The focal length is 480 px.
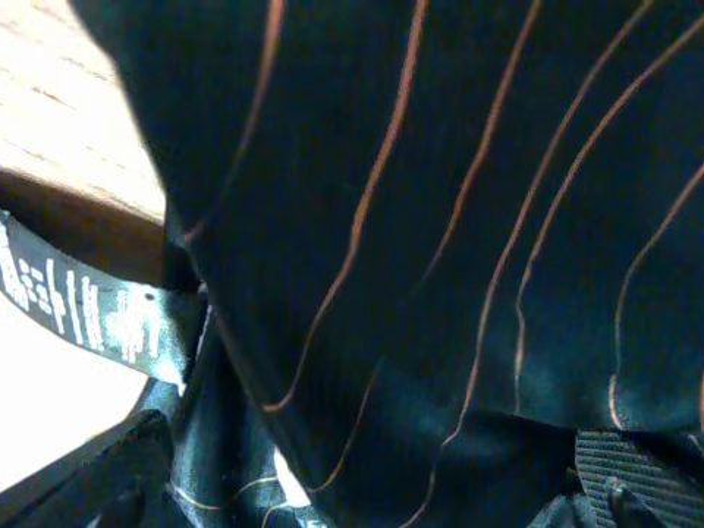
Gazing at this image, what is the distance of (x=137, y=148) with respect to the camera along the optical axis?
8.0 cm

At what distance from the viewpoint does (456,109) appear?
0.06 m

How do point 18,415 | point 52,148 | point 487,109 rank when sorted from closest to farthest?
point 487,109 < point 52,148 < point 18,415

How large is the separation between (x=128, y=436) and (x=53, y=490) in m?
0.02

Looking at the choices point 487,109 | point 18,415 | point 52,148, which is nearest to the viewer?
point 487,109

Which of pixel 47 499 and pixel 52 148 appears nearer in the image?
pixel 47 499

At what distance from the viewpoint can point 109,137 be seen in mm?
80

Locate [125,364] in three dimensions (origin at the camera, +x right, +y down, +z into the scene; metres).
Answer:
(-0.047, 0.021, 0.101)

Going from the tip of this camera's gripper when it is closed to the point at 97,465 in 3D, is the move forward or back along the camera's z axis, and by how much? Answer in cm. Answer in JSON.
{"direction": "back", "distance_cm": 2.2}

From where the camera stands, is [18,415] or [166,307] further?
[18,415]

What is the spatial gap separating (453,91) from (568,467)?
3.21 inches

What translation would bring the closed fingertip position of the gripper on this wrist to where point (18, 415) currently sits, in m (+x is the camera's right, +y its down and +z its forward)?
(-0.102, 0.011, 0.049)

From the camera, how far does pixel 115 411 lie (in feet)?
0.43

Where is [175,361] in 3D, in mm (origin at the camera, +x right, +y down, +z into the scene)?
(-35, 19, 97)

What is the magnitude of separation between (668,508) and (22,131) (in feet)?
0.38

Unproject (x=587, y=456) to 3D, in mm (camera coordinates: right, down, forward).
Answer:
(45, 37, 88)

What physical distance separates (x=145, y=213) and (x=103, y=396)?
0.07 m

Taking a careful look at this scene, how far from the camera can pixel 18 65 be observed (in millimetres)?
76

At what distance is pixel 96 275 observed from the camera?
0.09m

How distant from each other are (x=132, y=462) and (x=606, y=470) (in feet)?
0.27

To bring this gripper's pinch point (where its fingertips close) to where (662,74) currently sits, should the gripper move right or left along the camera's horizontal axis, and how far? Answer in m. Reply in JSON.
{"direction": "right", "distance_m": 0.034}

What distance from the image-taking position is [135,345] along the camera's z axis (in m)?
0.10

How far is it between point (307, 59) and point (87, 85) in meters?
0.04

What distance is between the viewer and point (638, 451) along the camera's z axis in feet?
0.24

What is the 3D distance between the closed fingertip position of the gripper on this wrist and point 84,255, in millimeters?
67

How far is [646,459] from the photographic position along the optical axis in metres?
0.07
